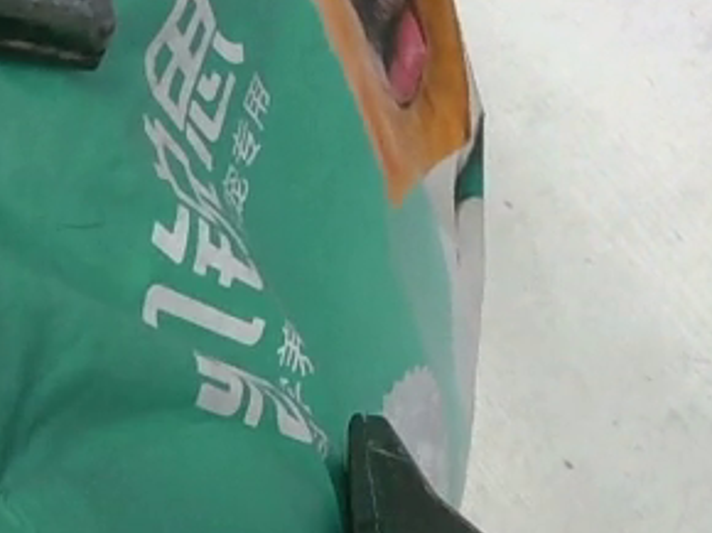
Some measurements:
Comparing pixel 580,15 and pixel 219,386, the smaller distance from the camera belongs to pixel 219,386.
From the lens, pixel 629,453 is about 0.424 m away.
Of pixel 180,391 and pixel 600,170, the one nearer the lens is pixel 180,391.
The picture puts pixel 308,494 at a depth of 0.112 m.
Along the camera's viewing axis, pixel 573,195 is 0.466 m out.
A straight line from pixel 573,195 to pixel 308,494 would be 0.375 m long.
